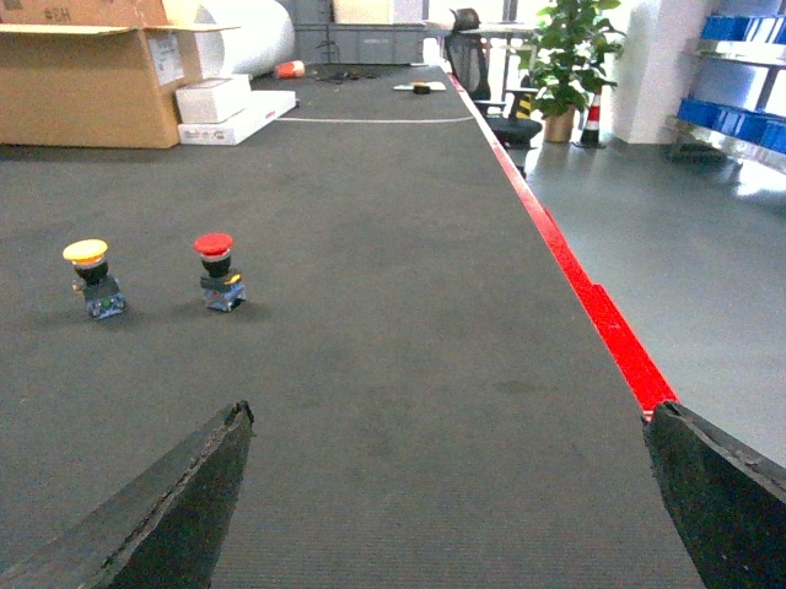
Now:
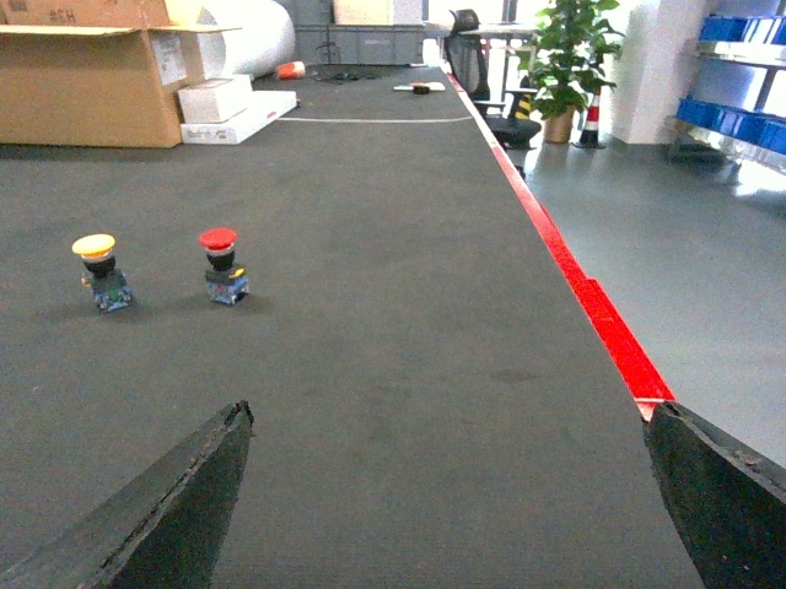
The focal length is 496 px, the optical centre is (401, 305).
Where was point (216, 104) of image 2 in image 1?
[214, 104]
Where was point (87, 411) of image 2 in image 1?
[77, 424]
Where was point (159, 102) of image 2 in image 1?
[155, 102]
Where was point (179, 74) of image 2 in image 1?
[177, 73]
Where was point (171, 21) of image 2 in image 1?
[168, 20]
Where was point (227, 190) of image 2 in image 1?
[225, 192]
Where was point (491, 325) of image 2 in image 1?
[495, 333]
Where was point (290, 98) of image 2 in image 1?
[289, 98]
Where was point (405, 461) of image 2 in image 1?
[407, 478]
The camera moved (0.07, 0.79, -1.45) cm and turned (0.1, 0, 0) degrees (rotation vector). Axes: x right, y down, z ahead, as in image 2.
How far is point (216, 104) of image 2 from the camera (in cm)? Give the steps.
In image 1: (214, 104)
Lens distortion: small
Without the rotation = (214, 104) rotated by (-0.1, 0, 0) degrees = (214, 105)
Shift in x = 214 - 216 = -2 px, too small to triangulate
Depth by eye ≈ 116.8 cm
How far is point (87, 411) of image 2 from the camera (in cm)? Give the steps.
In image 1: (77, 424)
Lens distortion: small
Without the rotation = (77, 424) rotated by (-0.1, 0, 0) degrees = (77, 425)
Shift in y = 425 - 411 = 14 px
Pixels from centre = 425 - 305 = 120 px
Depth = (focal length · move down - pixels from centre · move ahead) / shift = (496 · 0.79 - 120 · (-1.45)) / 14 = (391.84 - (-174)) / 14 = 565.84 / 14 = 40.4 cm
